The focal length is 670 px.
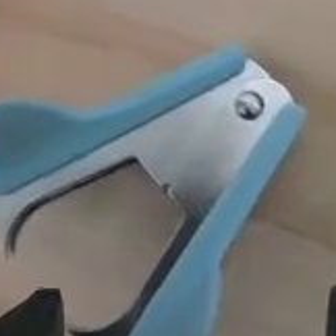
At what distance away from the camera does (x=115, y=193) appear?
0.448ft

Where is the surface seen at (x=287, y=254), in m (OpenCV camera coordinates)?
(0.022, 0.016, 0.128)

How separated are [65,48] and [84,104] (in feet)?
0.039

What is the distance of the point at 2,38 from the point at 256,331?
0.079 metres

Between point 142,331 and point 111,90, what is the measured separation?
50 millimetres

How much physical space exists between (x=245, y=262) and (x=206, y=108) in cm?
3.4

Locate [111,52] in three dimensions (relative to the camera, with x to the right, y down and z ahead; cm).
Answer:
(-1.2, -2.3, 13.5)

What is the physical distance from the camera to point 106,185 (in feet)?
0.449

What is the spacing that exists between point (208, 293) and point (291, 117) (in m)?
0.033

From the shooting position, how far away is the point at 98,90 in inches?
5.35

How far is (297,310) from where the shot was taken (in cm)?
12.8

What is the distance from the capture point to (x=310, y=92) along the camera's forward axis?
12.4cm

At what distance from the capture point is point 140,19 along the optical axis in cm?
13.2

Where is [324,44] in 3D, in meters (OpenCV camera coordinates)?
(0.028, -0.022, 0.123)

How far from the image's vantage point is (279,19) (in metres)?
0.125

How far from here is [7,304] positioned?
14.6 centimetres

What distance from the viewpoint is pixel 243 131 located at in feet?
0.370

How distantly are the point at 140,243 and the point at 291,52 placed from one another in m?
0.047
